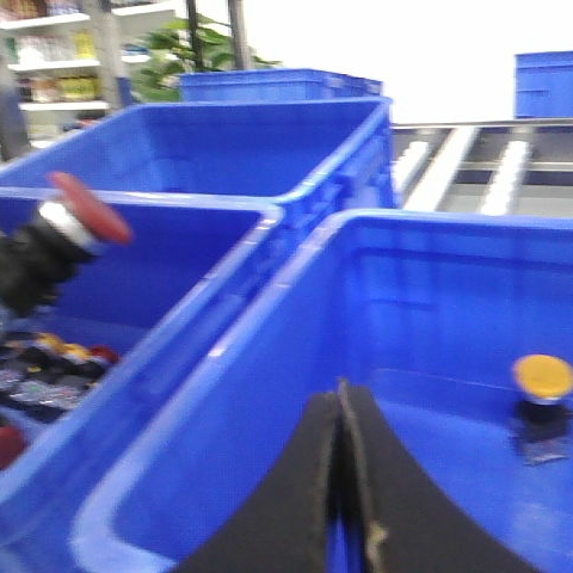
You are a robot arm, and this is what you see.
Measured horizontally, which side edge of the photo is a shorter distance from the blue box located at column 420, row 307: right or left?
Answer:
Right.
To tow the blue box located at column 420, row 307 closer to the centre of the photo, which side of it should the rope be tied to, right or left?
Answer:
Left.
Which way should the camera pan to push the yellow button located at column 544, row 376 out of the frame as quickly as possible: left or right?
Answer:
Left.
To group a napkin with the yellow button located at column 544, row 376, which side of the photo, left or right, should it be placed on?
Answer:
Right.
